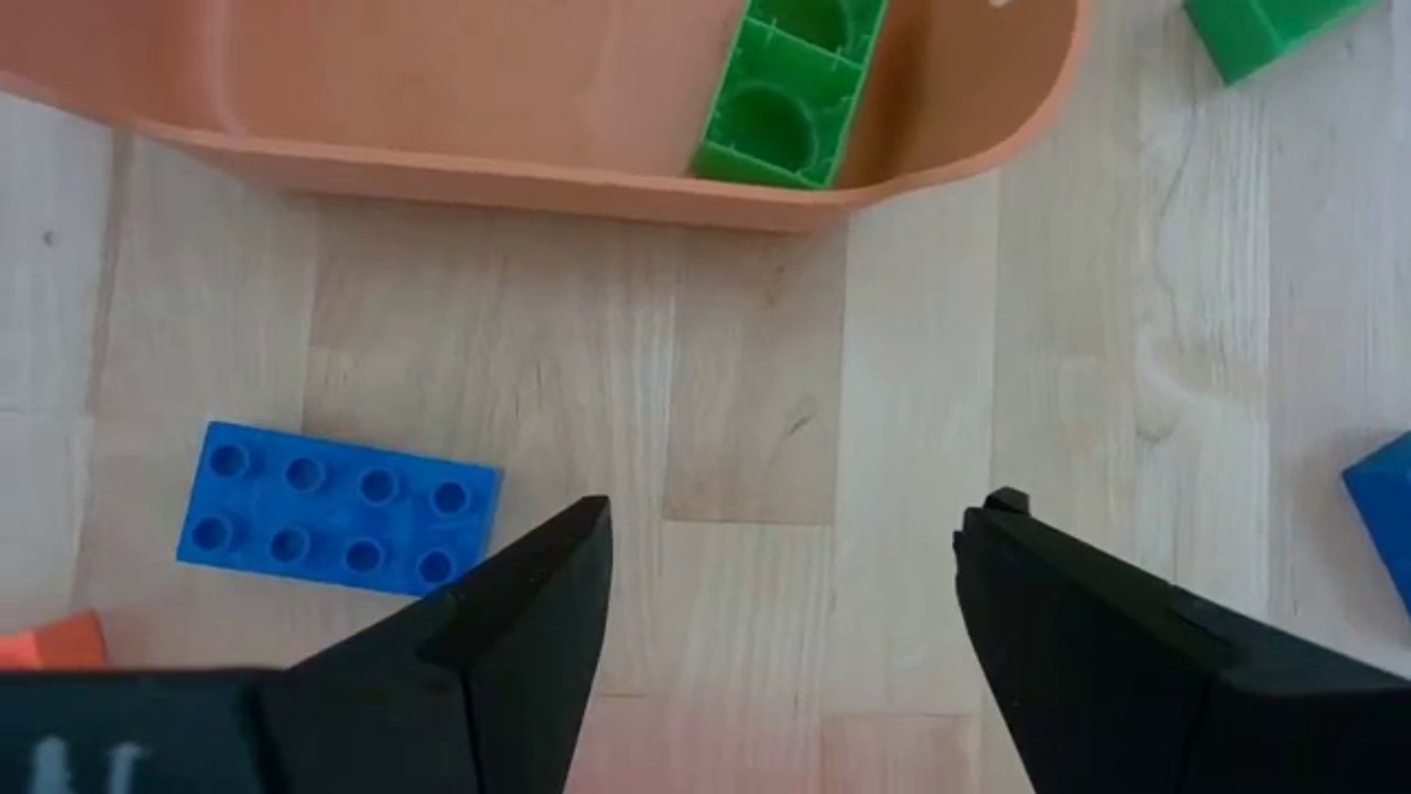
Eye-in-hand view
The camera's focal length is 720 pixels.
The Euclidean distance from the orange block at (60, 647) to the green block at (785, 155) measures 20 cm.
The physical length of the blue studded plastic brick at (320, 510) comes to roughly 6 cm.
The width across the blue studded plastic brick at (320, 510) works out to 3 cm.
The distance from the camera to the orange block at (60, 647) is 16 cm.
